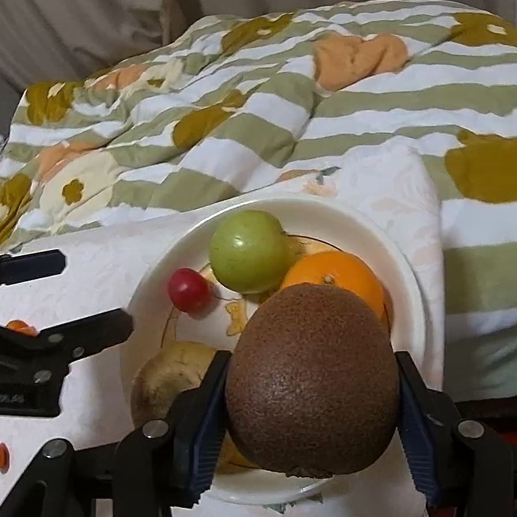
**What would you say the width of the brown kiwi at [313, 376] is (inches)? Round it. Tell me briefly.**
I'd put it at 2in.

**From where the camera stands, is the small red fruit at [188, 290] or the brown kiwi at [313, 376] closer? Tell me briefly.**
Closer: the brown kiwi

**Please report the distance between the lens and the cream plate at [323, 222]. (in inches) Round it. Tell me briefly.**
Estimated at 9in.

